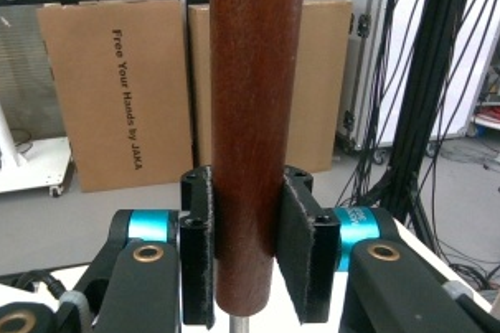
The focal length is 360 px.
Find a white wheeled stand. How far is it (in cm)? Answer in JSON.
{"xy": [37, 170], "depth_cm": 204.9}
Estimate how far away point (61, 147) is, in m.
2.297
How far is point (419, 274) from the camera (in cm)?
6.2
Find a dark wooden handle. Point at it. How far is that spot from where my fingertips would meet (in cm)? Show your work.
Where the fingertips would meet: pixel (235, 203), depth ≈ 11.2 cm
Dark wooden handle: pixel (256, 12), depth ≈ 7.4 cm
Ahead = object depth − fingertip depth = 7.4 − 11.2 = -3.8 cm
Right of the fingertips ≈ 0.1 cm
Down from the fingertips ≈ -4.2 cm
Straight-line distance = √(ahead² + right² + down²) = √((-3.8)² + 0.1² + (-4.2)²) = 5.7 cm
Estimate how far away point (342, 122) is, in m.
2.121
